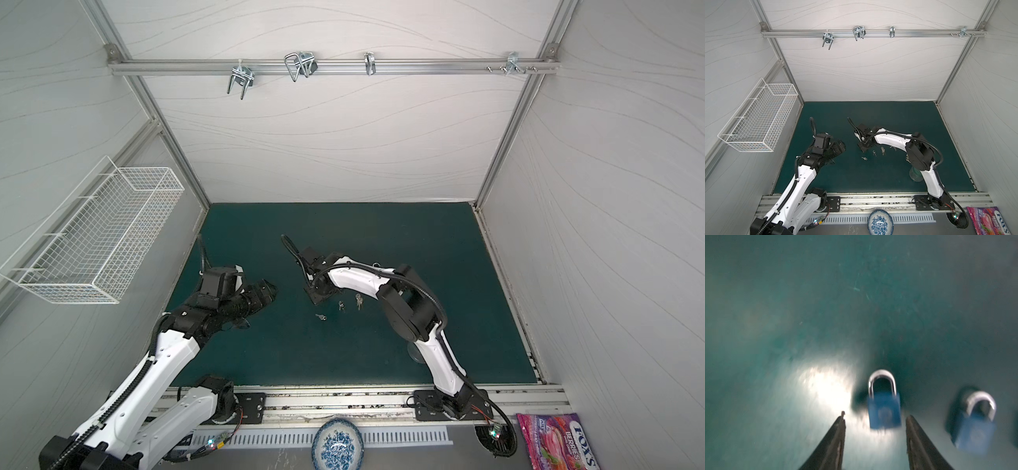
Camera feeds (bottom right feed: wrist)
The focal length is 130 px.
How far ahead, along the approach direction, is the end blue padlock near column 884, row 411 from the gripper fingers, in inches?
0.2 in more.
